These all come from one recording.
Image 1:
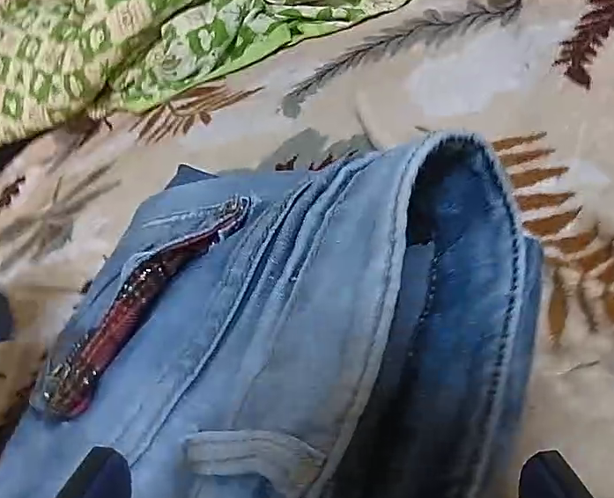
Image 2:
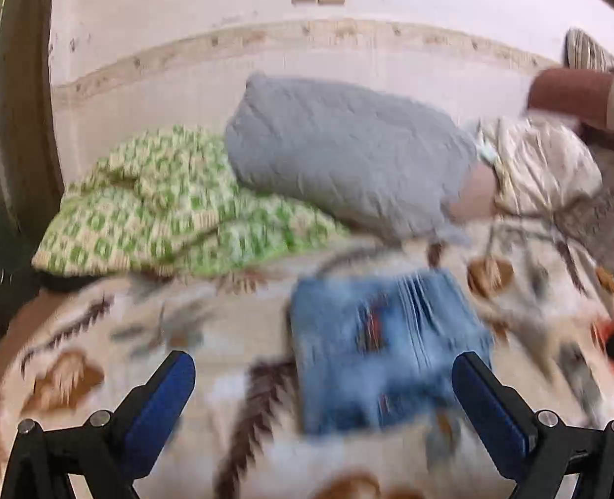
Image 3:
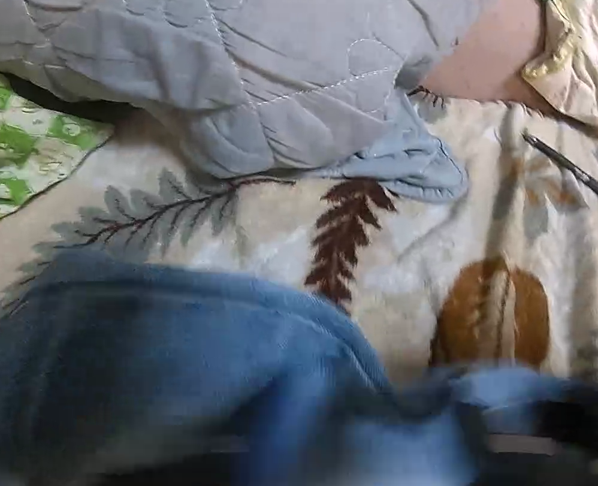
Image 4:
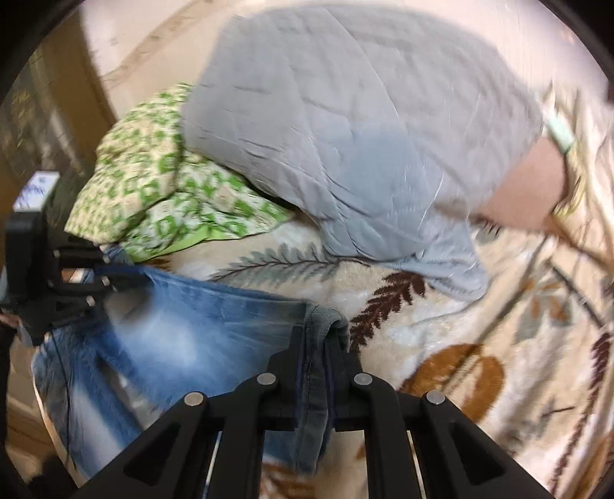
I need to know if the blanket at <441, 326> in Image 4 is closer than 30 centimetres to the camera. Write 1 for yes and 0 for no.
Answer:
1
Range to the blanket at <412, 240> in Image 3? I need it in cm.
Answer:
about 23.2 centimetres
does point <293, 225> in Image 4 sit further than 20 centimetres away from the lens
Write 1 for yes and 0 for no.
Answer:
1
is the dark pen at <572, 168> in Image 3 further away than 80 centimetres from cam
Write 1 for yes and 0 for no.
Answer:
0
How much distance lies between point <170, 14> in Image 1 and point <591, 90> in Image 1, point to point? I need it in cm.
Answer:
about 42.1 centimetres
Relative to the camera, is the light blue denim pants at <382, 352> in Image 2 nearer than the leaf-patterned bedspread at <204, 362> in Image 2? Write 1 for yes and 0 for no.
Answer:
1
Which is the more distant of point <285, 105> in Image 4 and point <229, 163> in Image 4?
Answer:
point <229, 163> in Image 4
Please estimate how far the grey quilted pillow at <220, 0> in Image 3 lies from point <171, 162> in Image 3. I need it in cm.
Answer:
about 11.6 centimetres
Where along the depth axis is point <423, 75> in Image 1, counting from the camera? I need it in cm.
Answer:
about 36.5 centimetres
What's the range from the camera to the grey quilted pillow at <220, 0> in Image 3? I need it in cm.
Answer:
about 15.1 centimetres
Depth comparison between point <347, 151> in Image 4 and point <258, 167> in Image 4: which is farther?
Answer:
point <258, 167> in Image 4
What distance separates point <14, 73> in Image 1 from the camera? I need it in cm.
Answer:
about 60.3 centimetres
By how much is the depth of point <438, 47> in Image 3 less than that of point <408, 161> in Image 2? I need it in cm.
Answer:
37.7 centimetres
